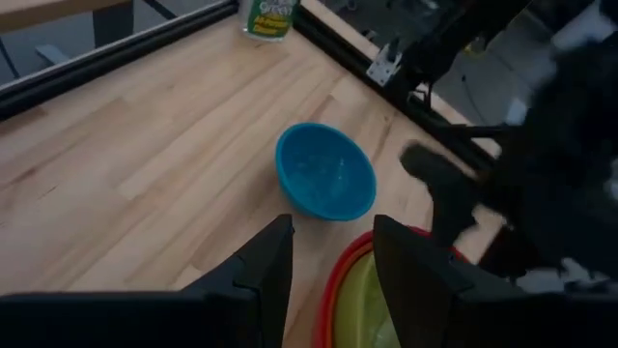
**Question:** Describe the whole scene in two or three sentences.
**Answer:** A blue bowl sits on a light wooden tabletop, with a red-rimmed round item holding something yellow-green partly hidden behind the black gripper fingers. Part of a can or jar with a colourful label is visible at the top edge. Black rails run along the table's edges, and a dark, blurry mechanical-looking shape fills the right side.

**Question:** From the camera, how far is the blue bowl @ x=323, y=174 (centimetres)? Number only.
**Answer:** 48.5

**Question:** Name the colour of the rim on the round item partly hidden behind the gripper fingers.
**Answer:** Red

